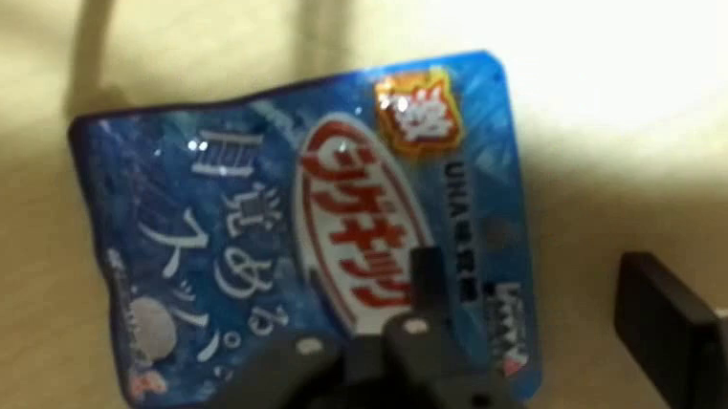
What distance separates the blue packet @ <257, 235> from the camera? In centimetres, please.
It's roughly 18.8 centimetres from the lens.
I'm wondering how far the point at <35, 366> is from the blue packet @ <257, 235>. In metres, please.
My estimate is 0.087 metres.
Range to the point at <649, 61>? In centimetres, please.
Estimated at 16.3 centimetres.
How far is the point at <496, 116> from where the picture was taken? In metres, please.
The camera is 0.172 metres from the point at <496, 116>.
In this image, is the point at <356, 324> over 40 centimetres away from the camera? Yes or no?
No
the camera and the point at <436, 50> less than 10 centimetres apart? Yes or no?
No
